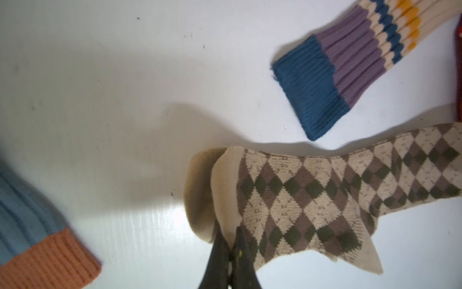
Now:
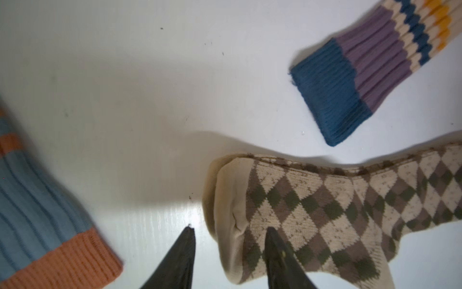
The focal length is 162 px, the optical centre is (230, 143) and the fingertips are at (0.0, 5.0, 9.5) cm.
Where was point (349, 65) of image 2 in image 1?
[327, 62]
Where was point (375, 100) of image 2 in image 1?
[352, 96]
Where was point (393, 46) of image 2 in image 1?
[369, 44]
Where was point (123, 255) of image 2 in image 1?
[101, 255]
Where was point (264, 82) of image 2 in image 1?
[246, 77]
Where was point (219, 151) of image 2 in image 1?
[201, 145]
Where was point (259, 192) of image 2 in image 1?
[249, 182]
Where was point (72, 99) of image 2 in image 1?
[38, 91]
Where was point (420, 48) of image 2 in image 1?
[393, 47]
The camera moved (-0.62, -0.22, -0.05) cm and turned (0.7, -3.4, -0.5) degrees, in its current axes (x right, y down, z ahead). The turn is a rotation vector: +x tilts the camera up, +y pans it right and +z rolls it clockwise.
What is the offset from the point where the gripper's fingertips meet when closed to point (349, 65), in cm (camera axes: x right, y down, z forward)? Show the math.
Match in image 1: (327, 62)
Lens distortion: small
Without the rotation = (327, 62) rotated by (-0.7, 3.4, 0.5) degrees = (341, 62)
Parallax in x = 341 - 349 = -8 px, too small to triangulate
Depth by eye ~ 12.7 cm
Right of the camera ~ 9.4 cm
Down from the camera ~ -5.7 cm
From the fingertips = (right, down, depth) - fingertips = (9.4, -5.7, 12.7) - (0.0, 5.0, 9.5) = (9.4, -10.7, 3.2) cm
Between the fingers? no
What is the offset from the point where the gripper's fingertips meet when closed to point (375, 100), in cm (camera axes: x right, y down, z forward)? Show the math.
Match in image 1: (352, 96)
Lens distortion: small
Without the rotation = (352, 96) rotated by (-0.7, 3.4, 0.5) degrees = (368, 97)
Parallax in x = 368 - 375 = -7 px, too small to triangulate
Depth by eye ~ 13.8 cm
Right of the camera ~ 12.5 cm
Down from the camera ~ -3.4 cm
From the fingertips = (right, down, depth) - fingertips = (12.5, -3.4, 13.8) - (0.0, 5.0, 9.5) = (12.5, -8.4, 4.3) cm
Between the fingers? no
